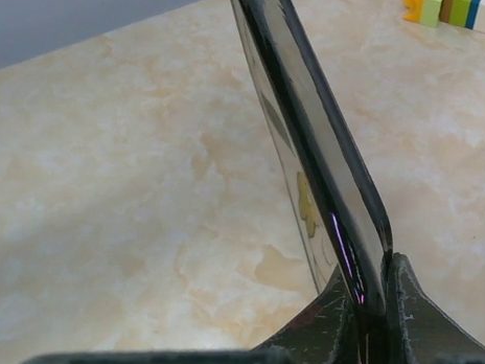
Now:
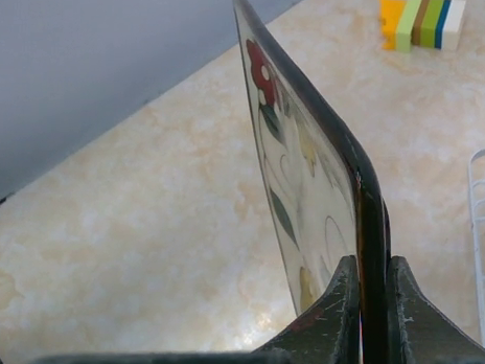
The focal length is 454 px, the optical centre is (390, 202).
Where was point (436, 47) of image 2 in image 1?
[467, 26]
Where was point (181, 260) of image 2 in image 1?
[100, 219]
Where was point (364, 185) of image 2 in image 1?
moved
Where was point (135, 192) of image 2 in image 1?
[58, 127]
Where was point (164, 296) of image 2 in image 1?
[63, 264]
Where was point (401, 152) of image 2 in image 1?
[420, 127]
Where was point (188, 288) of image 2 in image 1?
[102, 256]
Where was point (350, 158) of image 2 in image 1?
moved
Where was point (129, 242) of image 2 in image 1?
[31, 186]
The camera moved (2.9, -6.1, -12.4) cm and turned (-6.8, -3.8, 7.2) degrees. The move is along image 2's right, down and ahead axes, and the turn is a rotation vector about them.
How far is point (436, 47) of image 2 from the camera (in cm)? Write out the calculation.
Match in image 1: (467, 26)
Lens distortion: small
Without the rotation = (467, 26) rotated by (6.8, 3.8, -7.2) degrees = (476, -53)
Disparity in y = -53 - 47 = -100 px
Pixels from centre = -53 - 202 = -255 px
Depth = (focal length * move down - pixels from centre * move ahead) / disparity = (454 * (-6.1) - (-255) * (-12.4)) / (-100) = (-2769.4 - 3162) / (-100) = -5931.4 / (-100) = 59.3 cm
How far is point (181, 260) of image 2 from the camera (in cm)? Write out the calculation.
Match in image 1: (100, 219)
Lens distortion: small
Without the rotation = (100, 219) rotated by (6.8, 3.8, -7.2) degrees = (142, 199)
Disparity in y = 199 - 260 = -61 px
Pixels from centre = 199 - 202 = -3 px
Depth = (focal length * move down - pixels from centre * move ahead) / disparity = (454 * (-6.1) - (-3) * (-12.4)) / (-61) = (-2769.4 - 37.2) / (-61) = -2806.6 / (-61) = 46.0 cm
